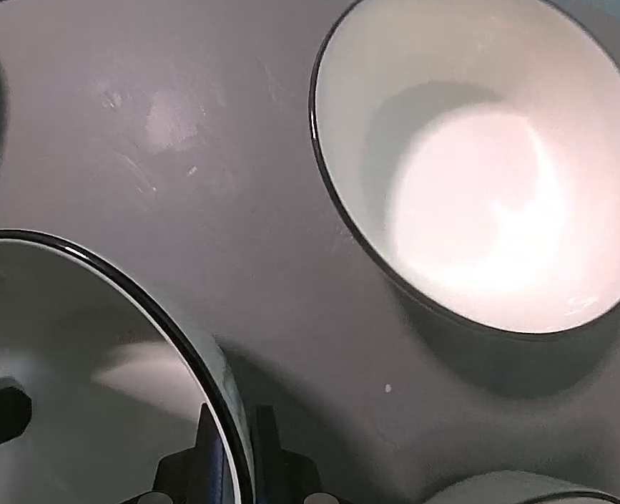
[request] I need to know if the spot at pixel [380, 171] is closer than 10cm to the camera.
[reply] No.
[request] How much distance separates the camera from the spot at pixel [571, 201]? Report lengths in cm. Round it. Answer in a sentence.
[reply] From where the picture was taken, the spot at pixel [571, 201] is about 14cm away.
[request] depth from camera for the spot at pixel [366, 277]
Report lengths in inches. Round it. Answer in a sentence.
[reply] Along the camera's viewing axis, the spot at pixel [366, 277] is 6in out.
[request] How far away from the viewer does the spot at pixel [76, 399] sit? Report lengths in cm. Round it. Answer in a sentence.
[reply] The z-distance from the camera to the spot at pixel [76, 399] is 12cm.
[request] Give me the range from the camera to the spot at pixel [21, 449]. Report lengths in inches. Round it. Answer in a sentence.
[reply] The spot at pixel [21, 449] lies at roughly 4in from the camera.
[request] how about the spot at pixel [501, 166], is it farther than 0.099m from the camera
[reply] Yes.
